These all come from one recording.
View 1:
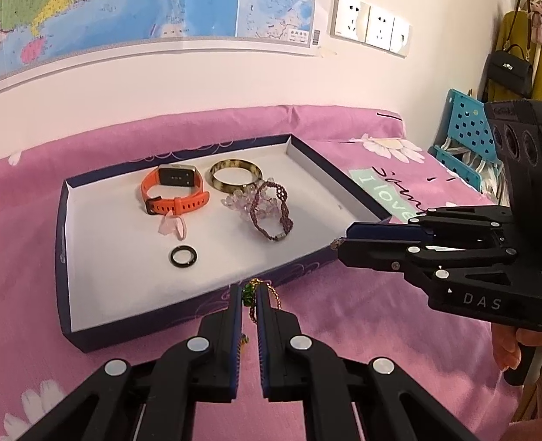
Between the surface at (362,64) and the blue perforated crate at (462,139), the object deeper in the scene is the blue perforated crate at (462,139).
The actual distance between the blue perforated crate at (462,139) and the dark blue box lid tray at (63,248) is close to 1.027 m.
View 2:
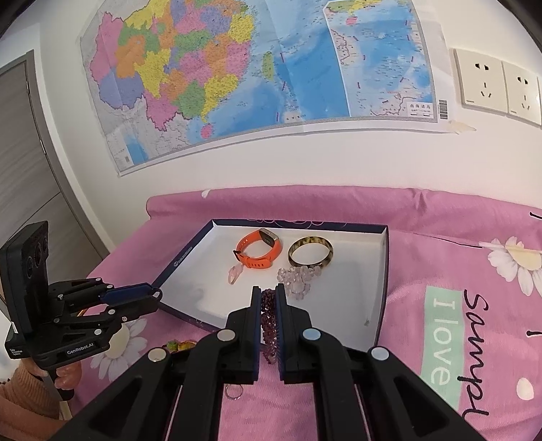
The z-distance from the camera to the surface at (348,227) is 0.289 m.
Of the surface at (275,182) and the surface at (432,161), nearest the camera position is the surface at (432,161).
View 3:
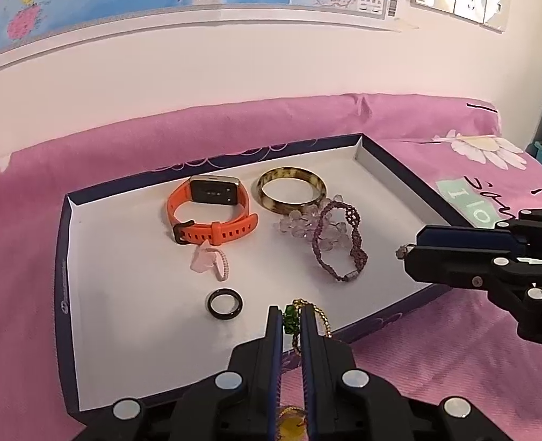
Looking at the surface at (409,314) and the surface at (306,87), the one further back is the surface at (306,87).
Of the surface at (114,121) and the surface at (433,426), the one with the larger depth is the surface at (114,121).
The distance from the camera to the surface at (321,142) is 0.326 m.
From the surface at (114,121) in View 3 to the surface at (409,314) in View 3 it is 0.334 m.
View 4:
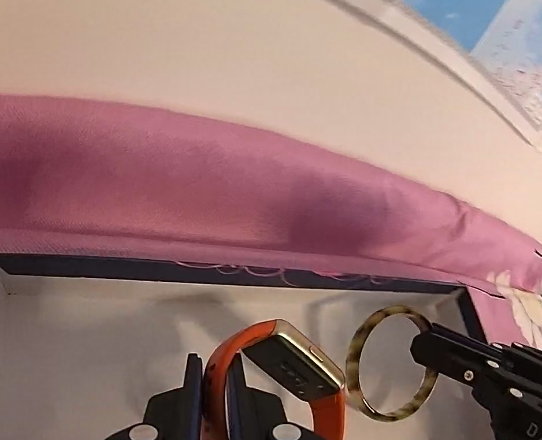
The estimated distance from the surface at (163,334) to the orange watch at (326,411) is 0.079 m.
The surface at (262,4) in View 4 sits 0.161 m from the camera.
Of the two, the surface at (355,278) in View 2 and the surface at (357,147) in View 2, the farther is the surface at (357,147) in View 2.
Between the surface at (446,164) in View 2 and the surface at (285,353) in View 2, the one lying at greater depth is the surface at (446,164) in View 2.
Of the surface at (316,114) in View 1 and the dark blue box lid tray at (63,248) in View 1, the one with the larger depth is the surface at (316,114) in View 1.
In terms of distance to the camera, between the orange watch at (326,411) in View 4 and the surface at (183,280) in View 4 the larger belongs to the surface at (183,280) in View 4.
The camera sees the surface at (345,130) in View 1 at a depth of 0.507 m.
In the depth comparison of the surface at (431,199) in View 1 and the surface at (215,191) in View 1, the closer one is the surface at (215,191) in View 1.
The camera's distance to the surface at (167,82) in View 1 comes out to 0.314 m.
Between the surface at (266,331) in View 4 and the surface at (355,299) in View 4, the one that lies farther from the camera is the surface at (355,299) in View 4.
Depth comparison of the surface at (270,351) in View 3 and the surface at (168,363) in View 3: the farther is the surface at (168,363) in View 3.
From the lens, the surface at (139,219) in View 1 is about 0.239 m away.
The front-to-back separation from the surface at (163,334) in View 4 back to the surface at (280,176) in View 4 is 0.077 m.
